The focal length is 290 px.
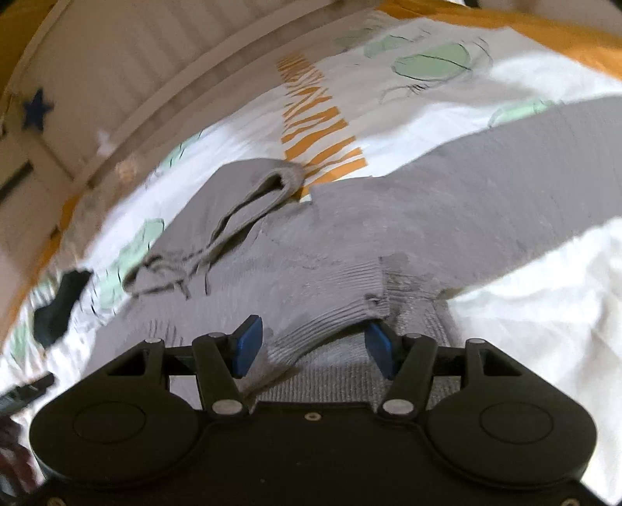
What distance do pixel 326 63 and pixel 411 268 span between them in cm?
72.0

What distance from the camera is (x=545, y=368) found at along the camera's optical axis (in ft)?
0.310

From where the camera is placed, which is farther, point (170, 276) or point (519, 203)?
point (170, 276)

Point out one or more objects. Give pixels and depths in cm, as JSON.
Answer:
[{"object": "ribbed cuff", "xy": [334, 311], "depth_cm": 14.1}]

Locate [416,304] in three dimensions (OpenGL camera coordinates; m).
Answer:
(0.049, -0.023, -0.133)

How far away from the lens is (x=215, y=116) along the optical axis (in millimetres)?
828

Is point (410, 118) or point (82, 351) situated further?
point (82, 351)

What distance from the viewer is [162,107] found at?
1.008 meters

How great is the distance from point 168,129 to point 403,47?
3.292 feet

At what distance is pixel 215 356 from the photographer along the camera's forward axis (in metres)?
0.079

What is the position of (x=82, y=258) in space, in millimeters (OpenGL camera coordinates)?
(-769, -3, -732)

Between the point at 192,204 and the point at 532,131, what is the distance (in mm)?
446

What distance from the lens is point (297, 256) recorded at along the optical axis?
0.735 ft

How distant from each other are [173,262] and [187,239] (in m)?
0.041

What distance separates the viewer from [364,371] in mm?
130

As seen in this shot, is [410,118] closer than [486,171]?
No

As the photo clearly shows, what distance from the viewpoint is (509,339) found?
0.114 metres

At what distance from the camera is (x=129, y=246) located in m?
0.576
